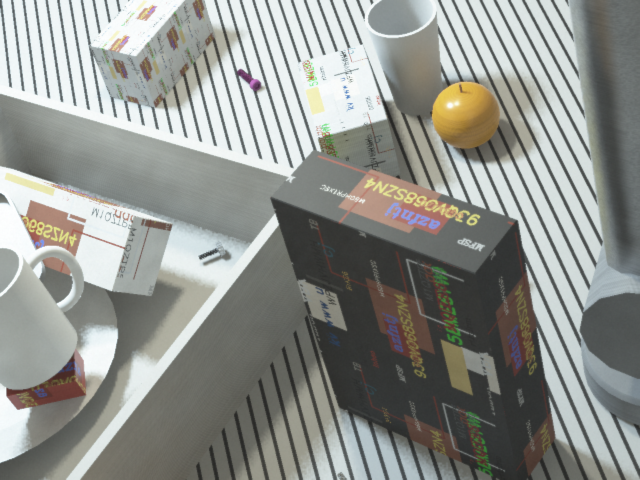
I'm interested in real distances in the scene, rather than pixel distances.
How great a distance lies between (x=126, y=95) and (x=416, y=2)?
1.150 feet

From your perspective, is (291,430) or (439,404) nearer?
(439,404)

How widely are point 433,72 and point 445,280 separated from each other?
50.1 centimetres

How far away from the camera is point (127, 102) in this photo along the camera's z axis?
1749mm

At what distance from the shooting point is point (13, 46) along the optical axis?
186.6 centimetres

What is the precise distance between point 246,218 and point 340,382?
237mm

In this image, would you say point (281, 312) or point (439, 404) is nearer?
point (439, 404)

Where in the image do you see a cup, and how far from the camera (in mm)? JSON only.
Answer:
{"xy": [408, 52], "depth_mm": 1564}

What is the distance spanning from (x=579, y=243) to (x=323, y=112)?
0.281m

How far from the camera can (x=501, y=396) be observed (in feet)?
3.964

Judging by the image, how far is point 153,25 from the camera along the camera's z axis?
1708 mm

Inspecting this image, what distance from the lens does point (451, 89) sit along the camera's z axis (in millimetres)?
1559

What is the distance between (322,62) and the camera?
160.3 cm

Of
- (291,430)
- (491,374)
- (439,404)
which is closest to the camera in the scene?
(491,374)

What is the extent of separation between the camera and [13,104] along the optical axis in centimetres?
161.0

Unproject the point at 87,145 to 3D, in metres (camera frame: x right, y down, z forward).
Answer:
(-0.232, -0.094, 1.588)

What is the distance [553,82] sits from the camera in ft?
5.333

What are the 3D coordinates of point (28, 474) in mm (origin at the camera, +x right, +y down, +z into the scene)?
(-258, 208, 1410)
